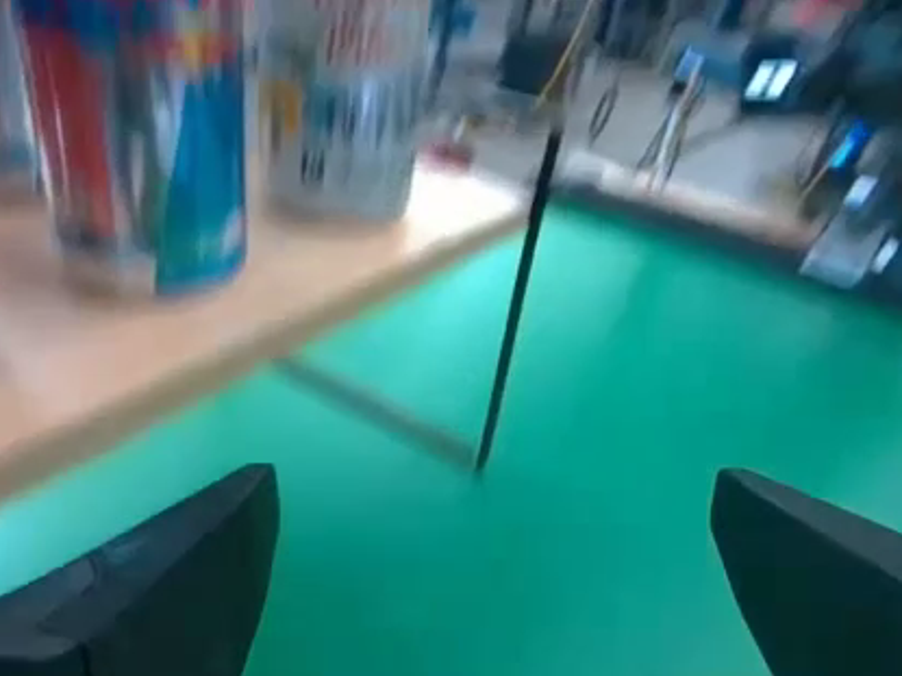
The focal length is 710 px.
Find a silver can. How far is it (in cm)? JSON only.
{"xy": [344, 51], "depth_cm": 22.0}
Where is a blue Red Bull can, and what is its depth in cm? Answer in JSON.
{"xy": [131, 38], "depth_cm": 15.8}
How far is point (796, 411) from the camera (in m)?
0.46
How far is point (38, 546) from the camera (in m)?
0.30
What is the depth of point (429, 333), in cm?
48.5
